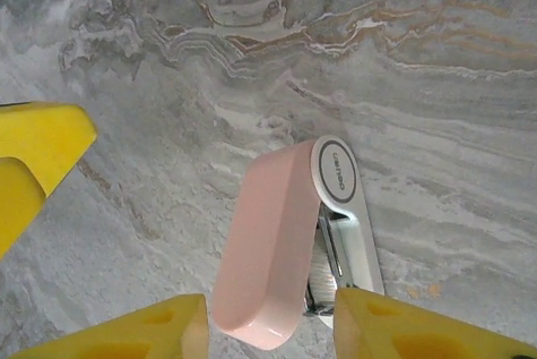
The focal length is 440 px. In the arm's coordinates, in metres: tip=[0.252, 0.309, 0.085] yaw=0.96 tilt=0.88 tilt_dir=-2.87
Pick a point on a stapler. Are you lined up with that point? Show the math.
Stapler: at (270, 234)
Where the gripper would land if it went straight down: (413, 261)
Gap right in the image ≈ -0.021 m
Gap up in the image ≈ 0.012 m
Image right, in the arm's axes = (cos(yaw), sin(yaw)) = (cos(0.96), sin(0.96)) = (0.574, 0.819)
Image up, in the arm's axes = (-sin(yaw), cos(yaw)) = (-0.819, 0.574)
Move = gap right × image right + gap up × image up = -0.021 × (0.574, 0.819) + 0.012 × (-0.819, 0.574) = (-0.022, -0.010) m
Goal = tip + move = (0.252, 0.309) + (-0.022, -0.010) = (0.230, 0.299) m
Length of the move = √((-0.022)² + (-0.010)²) = 0.024 m
Lined up (within 0.02 m)? 0.024 ≥ 0.02, so no
